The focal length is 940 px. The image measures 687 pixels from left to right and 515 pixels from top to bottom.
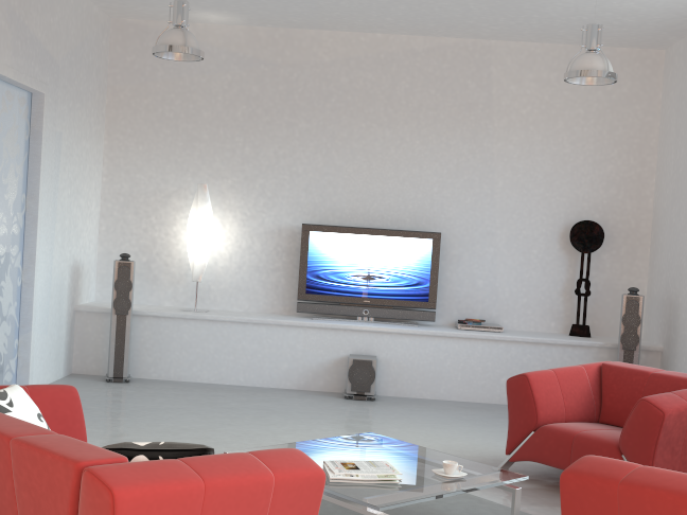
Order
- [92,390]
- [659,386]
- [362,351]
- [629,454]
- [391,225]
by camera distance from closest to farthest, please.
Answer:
[629,454] < [659,386] < [92,390] < [362,351] < [391,225]

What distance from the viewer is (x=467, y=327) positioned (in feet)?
29.5

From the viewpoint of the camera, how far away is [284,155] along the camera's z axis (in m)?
9.40

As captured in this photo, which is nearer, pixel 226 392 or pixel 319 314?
pixel 226 392

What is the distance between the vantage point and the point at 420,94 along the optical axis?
30.7 ft

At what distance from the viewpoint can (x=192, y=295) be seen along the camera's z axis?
9465mm

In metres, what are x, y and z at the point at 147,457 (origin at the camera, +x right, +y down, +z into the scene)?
(-0.66, 0.68, 3.16)

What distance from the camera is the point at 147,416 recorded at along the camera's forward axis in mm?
7125

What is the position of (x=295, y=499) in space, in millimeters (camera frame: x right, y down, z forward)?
(-168, 843, 3260)

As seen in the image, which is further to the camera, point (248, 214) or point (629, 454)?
point (248, 214)

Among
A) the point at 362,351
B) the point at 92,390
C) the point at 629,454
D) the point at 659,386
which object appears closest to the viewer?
the point at 629,454

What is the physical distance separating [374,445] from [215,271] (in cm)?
447

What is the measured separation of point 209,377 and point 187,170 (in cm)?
212

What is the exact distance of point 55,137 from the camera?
8045 mm

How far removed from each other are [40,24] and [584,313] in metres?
5.56

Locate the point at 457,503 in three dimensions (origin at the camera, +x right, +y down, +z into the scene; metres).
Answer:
(0.64, 1.38, 5.26)

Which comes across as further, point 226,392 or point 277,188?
point 277,188

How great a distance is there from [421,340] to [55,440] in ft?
19.6

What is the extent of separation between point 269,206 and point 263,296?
2.97ft

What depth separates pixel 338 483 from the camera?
4.45 metres

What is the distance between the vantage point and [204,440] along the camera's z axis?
6.47 meters

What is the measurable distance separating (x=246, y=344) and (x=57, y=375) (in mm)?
1731

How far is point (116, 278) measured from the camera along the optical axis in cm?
853
